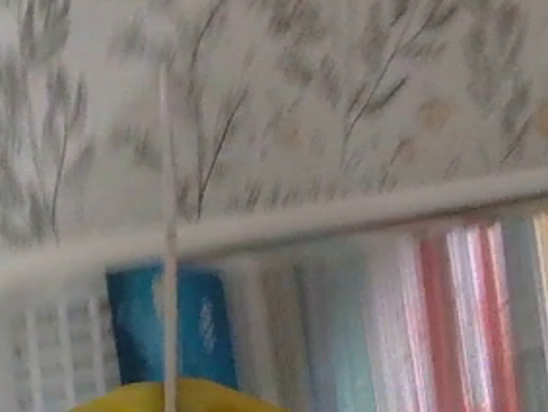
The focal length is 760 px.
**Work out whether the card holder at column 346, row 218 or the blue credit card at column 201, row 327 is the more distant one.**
The card holder.

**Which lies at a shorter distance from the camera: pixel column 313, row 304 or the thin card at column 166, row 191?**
Pixel column 313, row 304.

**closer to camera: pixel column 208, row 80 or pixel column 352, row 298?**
Pixel column 352, row 298.

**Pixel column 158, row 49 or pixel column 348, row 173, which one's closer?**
Pixel column 158, row 49.

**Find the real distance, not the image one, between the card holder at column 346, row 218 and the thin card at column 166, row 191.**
About 2.2 inches.

